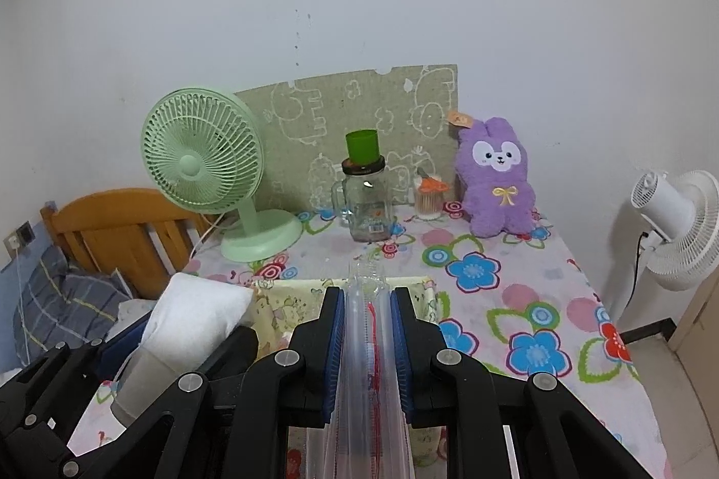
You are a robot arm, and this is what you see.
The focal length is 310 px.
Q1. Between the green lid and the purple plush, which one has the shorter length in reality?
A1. The green lid

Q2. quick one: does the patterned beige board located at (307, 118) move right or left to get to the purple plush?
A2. Right

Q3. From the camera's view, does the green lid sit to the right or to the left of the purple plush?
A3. Left

